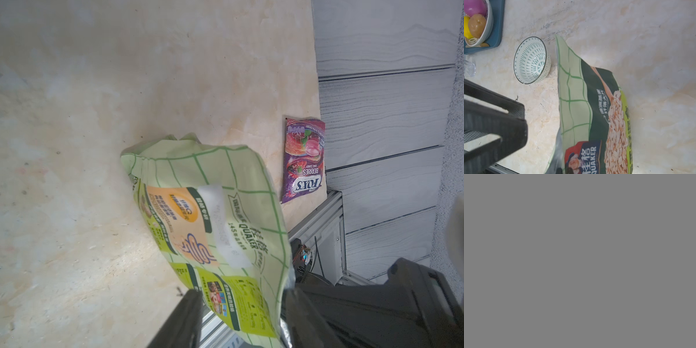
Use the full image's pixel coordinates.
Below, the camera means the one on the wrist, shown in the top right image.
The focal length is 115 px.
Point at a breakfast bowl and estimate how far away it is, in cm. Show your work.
Pixel: (531, 60)
Edges: (513, 69), (546, 53)
Span in pixels = sqrt((546 - 513)**2 + (69 - 53)**2) = 37 px
Actual span ~ 10.4 cm
Distance from the camera = focal length * actual span / span in pixels = 115 * 10.4 / 37 = 32.3 cm
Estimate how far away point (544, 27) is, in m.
0.356
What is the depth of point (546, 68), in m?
0.292
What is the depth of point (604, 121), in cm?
12.5
